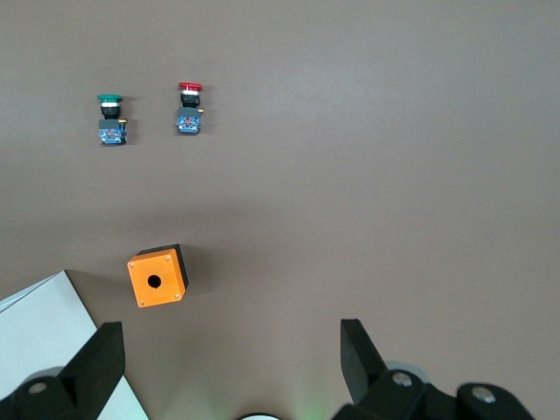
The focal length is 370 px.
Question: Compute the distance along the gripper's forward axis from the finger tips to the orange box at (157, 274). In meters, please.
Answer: 0.404 meters along the approach axis.

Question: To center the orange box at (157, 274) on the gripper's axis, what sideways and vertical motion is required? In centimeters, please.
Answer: Move the gripper 14.0 centimeters left and 11.6 centimeters down.

